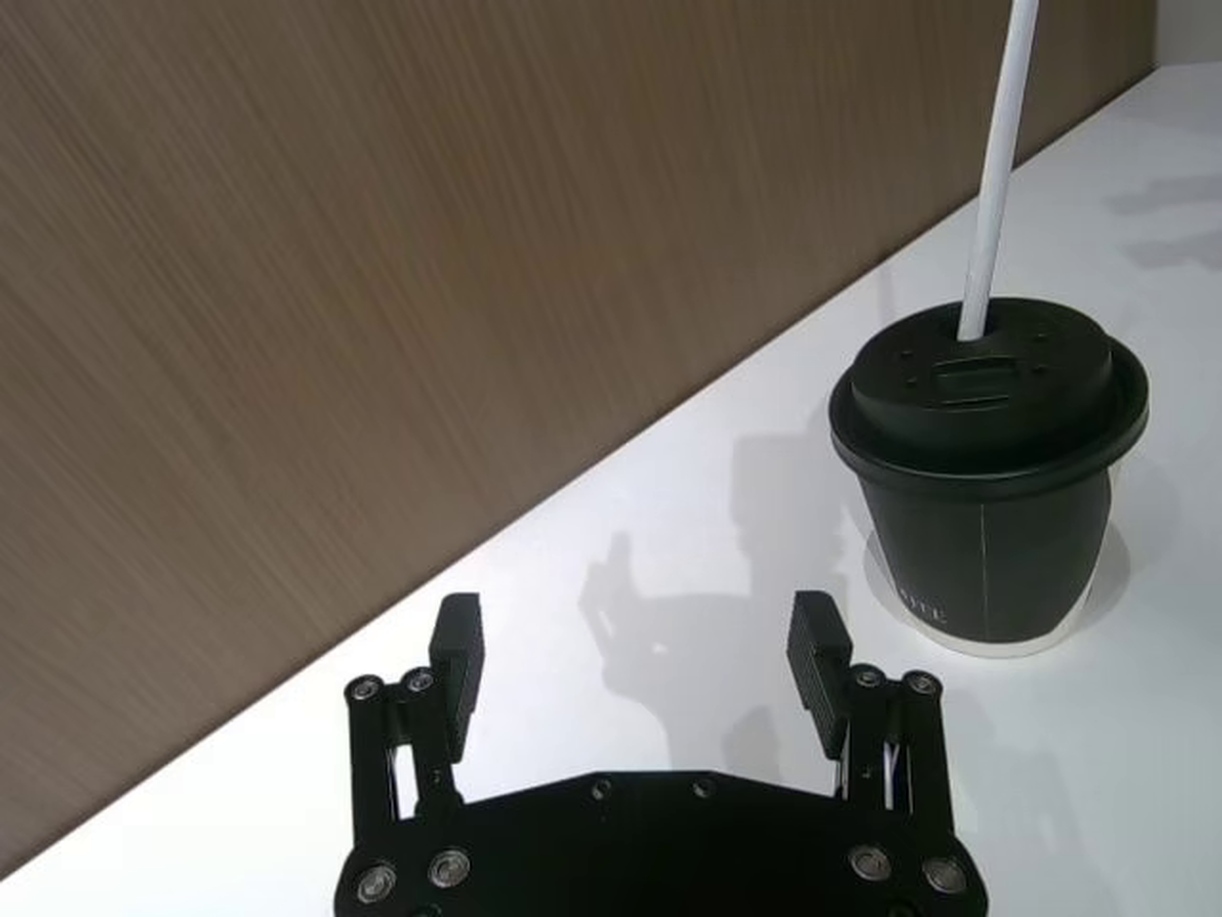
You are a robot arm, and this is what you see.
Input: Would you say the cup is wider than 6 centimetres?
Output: yes
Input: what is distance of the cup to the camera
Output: 20.8 centimetres
